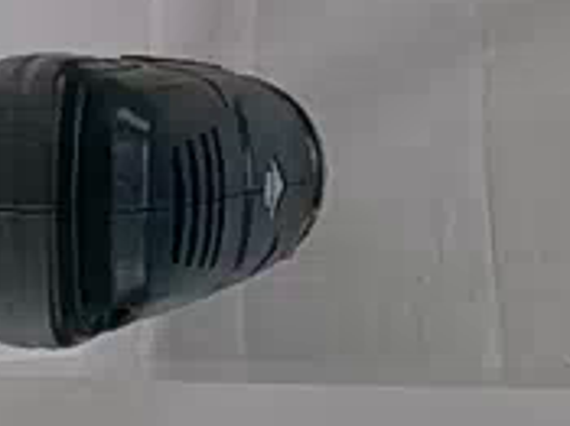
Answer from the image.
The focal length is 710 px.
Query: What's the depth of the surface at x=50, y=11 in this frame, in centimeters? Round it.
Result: 49 cm
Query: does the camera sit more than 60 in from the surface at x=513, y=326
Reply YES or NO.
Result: NO
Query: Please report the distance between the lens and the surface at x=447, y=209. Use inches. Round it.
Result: 35 in
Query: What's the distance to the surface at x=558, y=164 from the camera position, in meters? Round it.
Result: 0.89 m
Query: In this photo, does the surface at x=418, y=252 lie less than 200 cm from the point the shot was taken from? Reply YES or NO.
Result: YES
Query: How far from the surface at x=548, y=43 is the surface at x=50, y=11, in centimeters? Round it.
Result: 66 cm
